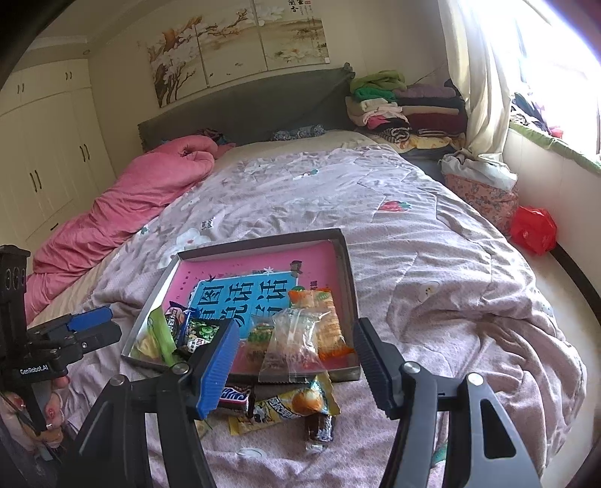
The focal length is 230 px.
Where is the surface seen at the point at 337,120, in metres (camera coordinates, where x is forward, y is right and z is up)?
(1.722, 0.351, 1.240)

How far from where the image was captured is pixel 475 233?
0.314m

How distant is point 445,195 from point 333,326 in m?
0.459

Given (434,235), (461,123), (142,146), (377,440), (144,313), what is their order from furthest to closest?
(142,146), (461,123), (434,235), (144,313), (377,440)

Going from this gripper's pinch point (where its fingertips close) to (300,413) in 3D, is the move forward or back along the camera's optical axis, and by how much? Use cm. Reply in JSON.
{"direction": "forward", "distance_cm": 3.7}

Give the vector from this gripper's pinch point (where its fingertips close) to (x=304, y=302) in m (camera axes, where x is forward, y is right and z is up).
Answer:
(0.124, 0.007, -0.008)

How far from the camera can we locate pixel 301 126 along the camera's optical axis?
69.00 inches

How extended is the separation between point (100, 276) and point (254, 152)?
123.8cm

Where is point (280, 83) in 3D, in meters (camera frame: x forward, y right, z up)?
(1.598, -0.151, 1.590)

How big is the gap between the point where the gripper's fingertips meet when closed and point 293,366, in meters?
0.076

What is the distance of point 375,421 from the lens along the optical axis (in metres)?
0.161

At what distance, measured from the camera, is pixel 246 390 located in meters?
0.191

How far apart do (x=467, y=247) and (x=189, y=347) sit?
404 millimetres

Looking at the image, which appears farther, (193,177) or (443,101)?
(443,101)

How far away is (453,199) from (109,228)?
3.320 ft

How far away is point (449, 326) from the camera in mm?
226

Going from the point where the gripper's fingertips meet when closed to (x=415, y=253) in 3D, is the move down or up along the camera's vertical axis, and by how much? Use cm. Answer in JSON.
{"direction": "up", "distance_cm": 4.9}

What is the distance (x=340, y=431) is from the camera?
165 millimetres

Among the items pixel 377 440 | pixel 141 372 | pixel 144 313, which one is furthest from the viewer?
pixel 144 313

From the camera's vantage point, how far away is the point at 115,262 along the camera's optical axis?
486mm

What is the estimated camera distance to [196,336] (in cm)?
23.5

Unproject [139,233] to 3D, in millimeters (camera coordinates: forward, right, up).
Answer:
(606, -504, 91)

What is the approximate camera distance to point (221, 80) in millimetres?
1642

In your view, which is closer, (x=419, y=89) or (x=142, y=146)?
(x=419, y=89)

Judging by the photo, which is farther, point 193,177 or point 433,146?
point 433,146

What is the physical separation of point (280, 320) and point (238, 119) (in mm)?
2111

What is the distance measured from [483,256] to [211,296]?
421 mm
